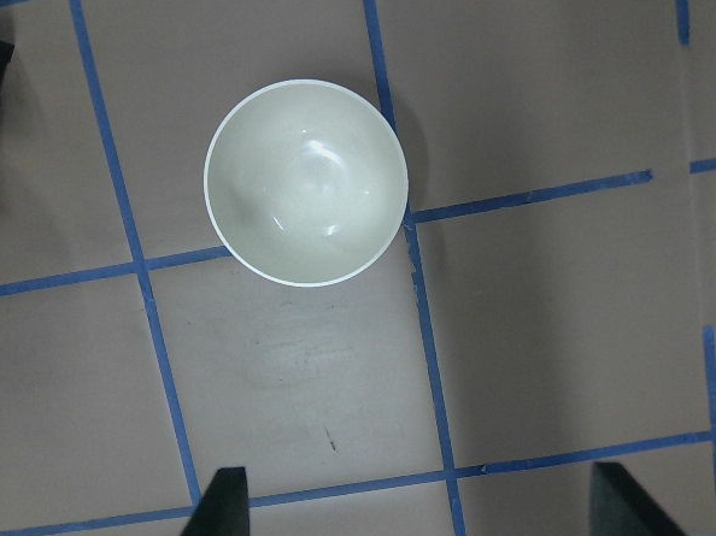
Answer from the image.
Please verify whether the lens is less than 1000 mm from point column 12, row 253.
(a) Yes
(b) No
a

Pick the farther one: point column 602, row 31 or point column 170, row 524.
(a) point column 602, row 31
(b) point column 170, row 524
b

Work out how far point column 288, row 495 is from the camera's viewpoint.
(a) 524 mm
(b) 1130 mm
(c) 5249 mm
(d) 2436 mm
a

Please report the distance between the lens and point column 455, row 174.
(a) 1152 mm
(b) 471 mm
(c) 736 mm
b

